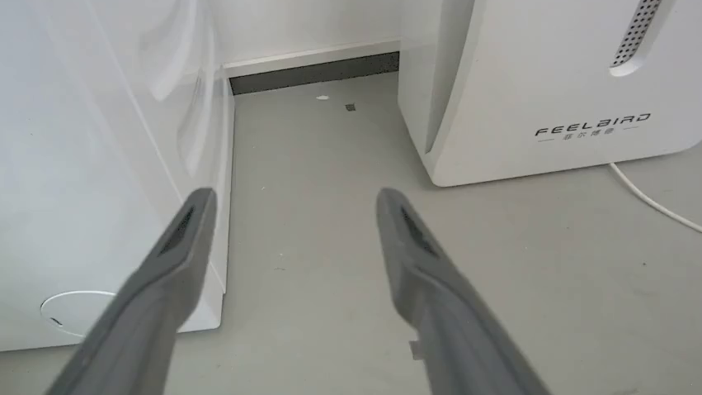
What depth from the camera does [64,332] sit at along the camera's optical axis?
41.0cm

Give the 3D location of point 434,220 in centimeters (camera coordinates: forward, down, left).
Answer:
(58.4, 3.0, -11.2)

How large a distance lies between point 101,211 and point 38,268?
107 mm

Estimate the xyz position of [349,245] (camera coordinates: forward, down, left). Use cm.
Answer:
(55.9, 6.5, 0.3)

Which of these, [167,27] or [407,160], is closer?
[167,27]

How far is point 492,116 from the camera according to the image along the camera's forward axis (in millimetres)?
505

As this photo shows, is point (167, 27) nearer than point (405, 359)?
Yes

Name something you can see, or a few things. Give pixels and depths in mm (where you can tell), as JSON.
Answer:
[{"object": "white FEELBIRD appliance", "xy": [588, 31], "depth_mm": 432}, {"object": "white cable", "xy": [694, 226]}]

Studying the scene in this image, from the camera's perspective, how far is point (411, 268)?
9.2 centimetres

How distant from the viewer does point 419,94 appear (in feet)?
1.89

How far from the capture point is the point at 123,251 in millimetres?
320

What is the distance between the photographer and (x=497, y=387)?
0.07 m

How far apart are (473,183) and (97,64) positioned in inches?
20.54

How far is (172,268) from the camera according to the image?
79 mm

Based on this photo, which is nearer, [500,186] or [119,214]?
[119,214]

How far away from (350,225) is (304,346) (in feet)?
0.59

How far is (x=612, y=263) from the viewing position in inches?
20.97

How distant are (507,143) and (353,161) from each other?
0.23m
